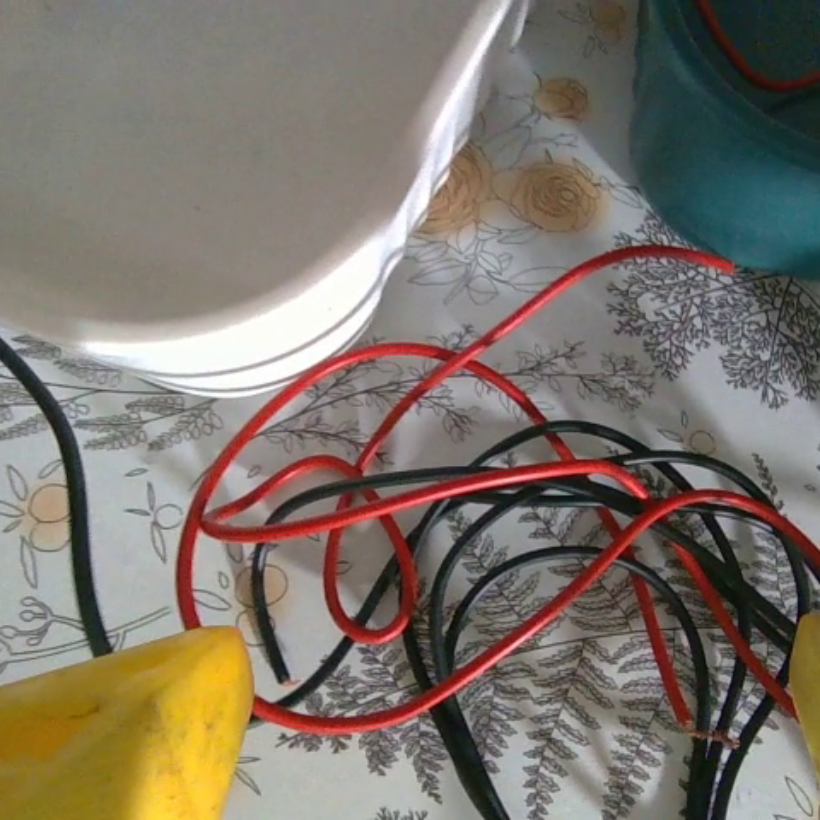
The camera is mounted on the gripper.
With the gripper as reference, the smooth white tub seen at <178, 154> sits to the left.
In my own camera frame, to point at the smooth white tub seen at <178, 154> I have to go up.
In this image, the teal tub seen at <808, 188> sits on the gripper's right.
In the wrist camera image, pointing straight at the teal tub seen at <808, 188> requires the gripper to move up.
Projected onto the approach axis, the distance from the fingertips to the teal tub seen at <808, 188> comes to 93 millimeters.
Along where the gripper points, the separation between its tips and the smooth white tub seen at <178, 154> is 144 millimeters.
